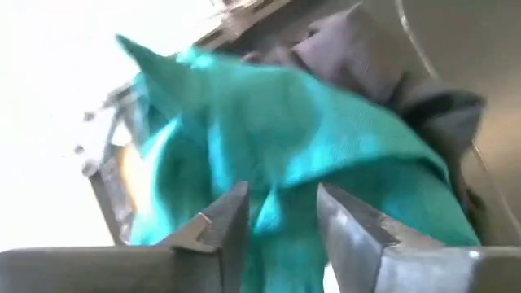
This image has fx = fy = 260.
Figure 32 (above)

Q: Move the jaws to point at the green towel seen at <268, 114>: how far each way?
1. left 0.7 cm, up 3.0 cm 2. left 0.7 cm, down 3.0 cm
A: 1
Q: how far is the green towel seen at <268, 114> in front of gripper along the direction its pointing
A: 1.7 cm
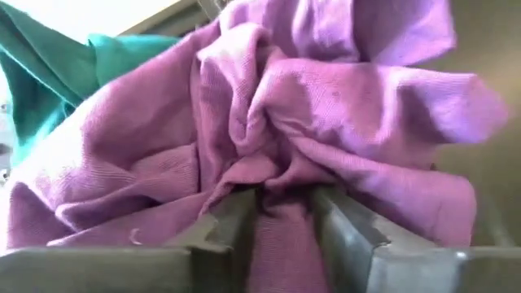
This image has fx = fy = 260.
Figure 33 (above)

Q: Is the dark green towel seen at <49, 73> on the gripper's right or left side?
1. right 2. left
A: 2
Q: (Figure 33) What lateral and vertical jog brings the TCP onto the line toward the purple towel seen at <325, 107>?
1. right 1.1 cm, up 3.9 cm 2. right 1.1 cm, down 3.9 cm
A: 1
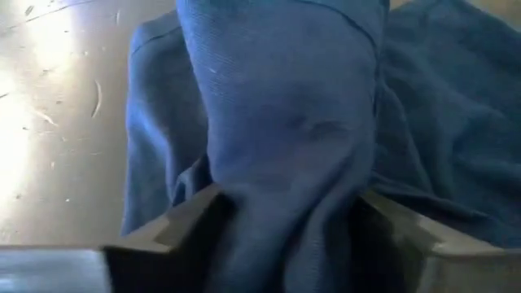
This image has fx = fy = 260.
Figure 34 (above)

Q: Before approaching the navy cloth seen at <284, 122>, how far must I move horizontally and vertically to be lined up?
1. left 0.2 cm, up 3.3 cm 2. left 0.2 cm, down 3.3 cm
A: 1
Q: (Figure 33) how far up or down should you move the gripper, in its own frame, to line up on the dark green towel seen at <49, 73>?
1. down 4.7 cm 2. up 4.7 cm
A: 2
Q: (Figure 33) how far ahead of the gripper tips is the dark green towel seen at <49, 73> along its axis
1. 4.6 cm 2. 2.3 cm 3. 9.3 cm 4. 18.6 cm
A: 2
